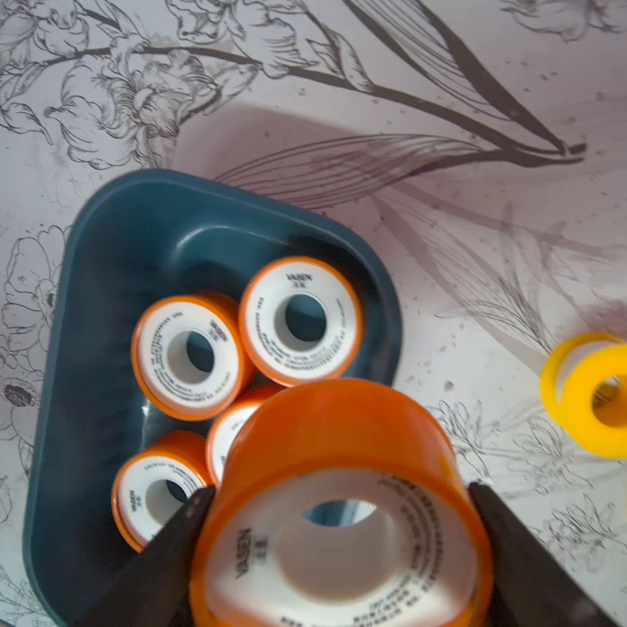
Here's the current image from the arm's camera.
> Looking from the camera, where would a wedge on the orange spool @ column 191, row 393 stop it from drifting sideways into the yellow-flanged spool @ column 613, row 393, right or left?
right
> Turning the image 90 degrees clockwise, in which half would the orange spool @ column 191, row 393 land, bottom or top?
top
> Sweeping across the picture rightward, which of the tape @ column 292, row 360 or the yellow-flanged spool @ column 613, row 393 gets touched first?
the tape
